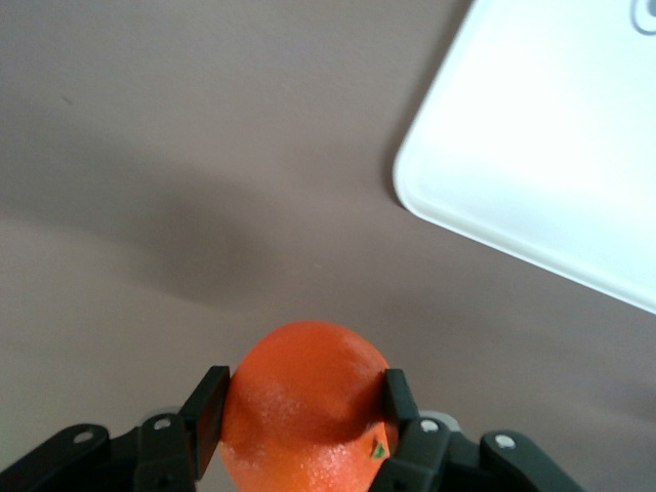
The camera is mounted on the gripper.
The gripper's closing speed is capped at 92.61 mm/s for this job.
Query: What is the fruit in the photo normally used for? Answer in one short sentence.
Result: It is normally eaten or squeezed for juice.
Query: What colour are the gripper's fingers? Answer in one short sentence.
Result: The gripper's fingers are black.
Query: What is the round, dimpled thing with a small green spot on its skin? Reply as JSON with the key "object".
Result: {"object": "orange"}
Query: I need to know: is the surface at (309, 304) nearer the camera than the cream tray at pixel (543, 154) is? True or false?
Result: False
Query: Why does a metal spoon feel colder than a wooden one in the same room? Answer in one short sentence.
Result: Metal conducts heat away from your hand faster than wood does.
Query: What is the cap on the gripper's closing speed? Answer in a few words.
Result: 92.61 mm/s
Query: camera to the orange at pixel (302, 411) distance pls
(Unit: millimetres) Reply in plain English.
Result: The camera is 129 millimeters from the orange at pixel (302, 411).
